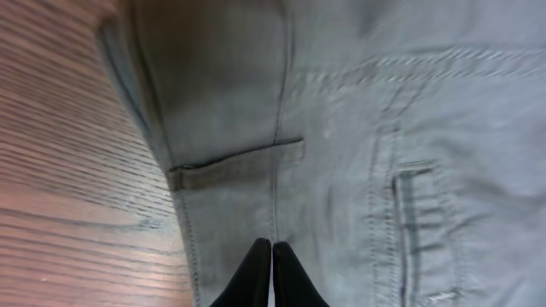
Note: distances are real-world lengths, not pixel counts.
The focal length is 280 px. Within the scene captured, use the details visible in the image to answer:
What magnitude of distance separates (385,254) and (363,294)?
0.040 m

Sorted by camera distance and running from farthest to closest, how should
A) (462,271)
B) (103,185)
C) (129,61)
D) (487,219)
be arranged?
(462,271), (487,219), (103,185), (129,61)

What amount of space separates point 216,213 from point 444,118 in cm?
13.2

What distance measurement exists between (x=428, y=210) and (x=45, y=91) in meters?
0.209

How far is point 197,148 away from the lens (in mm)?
133

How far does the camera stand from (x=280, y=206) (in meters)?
0.156

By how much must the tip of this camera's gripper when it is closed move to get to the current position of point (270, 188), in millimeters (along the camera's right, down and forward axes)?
(-1, -15, 54)

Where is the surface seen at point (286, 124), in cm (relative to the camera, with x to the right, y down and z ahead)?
(0.6, -1.4, 13.4)

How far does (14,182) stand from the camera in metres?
0.127

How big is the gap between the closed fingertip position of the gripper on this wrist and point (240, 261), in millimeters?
83

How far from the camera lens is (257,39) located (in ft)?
0.375

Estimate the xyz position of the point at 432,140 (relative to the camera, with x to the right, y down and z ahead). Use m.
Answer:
(0.087, -0.008, 0.151)

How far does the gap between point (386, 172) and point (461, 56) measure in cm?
6.7

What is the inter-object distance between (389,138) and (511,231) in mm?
133

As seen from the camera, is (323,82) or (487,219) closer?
(323,82)

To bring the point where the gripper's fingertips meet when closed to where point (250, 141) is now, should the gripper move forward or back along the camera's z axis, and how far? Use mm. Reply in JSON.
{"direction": "forward", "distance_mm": 40}

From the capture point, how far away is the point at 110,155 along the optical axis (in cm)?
12.8

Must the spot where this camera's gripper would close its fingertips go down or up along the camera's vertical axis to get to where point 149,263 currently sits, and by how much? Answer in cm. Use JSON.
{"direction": "down", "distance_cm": 2.9}

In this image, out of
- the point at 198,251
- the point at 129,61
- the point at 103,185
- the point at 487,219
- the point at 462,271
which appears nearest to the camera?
the point at 129,61

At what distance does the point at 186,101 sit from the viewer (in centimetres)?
12.2

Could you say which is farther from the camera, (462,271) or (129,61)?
(462,271)

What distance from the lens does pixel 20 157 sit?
0.122 m

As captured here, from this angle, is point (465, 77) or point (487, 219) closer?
point (465, 77)

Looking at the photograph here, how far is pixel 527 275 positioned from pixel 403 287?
0.105m

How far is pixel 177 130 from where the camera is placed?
0.418ft

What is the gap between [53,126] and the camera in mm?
118

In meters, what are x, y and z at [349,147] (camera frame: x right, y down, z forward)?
(0.039, -0.003, 0.144)
